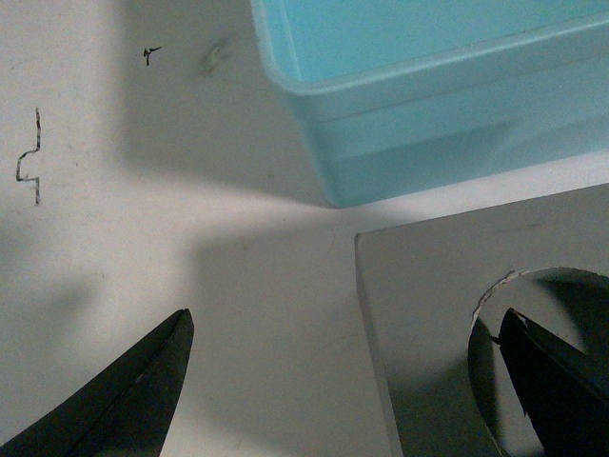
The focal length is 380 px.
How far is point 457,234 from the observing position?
0.340 ft

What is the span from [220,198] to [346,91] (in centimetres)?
12.8

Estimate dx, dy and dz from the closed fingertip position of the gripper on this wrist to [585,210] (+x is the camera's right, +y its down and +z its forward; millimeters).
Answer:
(67, -28, 0)

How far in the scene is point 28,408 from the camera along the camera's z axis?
18.8 cm

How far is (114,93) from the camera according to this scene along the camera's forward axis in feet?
0.805

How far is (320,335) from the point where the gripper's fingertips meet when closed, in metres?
0.083

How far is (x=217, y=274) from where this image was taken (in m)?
0.197

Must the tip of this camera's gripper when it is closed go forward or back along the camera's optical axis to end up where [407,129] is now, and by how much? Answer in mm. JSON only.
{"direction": "forward", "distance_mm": 23}

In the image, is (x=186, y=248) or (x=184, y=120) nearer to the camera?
(x=186, y=248)

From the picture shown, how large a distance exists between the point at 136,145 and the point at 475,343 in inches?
8.37

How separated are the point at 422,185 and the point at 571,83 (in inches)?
3.02

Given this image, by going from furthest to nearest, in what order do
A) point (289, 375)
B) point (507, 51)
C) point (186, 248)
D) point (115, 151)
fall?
point (115, 151)
point (186, 248)
point (289, 375)
point (507, 51)

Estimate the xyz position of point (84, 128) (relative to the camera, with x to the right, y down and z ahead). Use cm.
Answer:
(-14.0, -6.8, 24.0)

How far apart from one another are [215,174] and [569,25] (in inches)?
6.70

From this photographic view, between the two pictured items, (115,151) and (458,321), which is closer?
(458,321)

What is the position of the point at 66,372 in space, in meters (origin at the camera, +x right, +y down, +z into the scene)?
(-0.121, 0.070, 0.191)

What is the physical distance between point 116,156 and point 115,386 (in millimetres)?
192

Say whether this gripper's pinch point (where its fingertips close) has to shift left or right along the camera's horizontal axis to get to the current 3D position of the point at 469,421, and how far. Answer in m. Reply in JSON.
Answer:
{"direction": "right", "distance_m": 0.030}

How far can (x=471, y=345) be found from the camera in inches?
3.92

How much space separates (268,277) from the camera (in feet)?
0.633

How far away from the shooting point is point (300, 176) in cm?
20.8

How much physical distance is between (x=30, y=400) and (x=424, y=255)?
0.206 m

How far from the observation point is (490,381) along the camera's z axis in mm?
102

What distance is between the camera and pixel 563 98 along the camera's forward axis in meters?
0.128

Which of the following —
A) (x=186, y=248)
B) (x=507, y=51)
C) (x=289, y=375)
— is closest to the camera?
(x=507, y=51)

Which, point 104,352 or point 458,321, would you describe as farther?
point 104,352

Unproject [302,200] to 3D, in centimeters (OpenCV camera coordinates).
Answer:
(-0.1, -1.8, 20.4)
